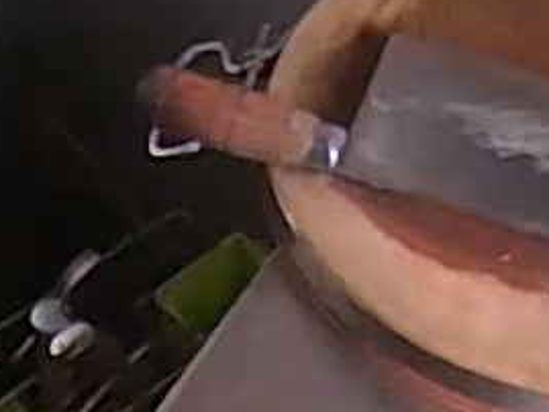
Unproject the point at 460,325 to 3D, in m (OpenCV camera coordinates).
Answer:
(0.086, 0.055, 0.569)

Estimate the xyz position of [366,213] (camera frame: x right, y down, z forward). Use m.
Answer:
(0.046, 0.004, 0.619)

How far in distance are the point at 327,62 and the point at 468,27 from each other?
0.307 ft

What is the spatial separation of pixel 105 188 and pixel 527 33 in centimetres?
43.8

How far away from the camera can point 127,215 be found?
1063 mm

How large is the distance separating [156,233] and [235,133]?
466mm

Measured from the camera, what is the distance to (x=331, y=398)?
1.933 feet

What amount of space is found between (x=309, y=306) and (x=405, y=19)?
0.197 metres

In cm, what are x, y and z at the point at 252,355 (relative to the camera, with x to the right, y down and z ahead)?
(-1.1, 7.3, 60.3)

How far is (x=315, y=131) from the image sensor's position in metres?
0.617

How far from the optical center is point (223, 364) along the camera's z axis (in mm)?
601

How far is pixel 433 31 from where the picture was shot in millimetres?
722

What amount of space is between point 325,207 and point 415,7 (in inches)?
6.52

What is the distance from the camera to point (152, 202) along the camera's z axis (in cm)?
106.7

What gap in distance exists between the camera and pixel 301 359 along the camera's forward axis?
60.2 centimetres

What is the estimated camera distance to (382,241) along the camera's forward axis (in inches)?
23.80

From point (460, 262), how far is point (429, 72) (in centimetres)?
12.2

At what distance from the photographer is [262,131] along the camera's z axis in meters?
0.620
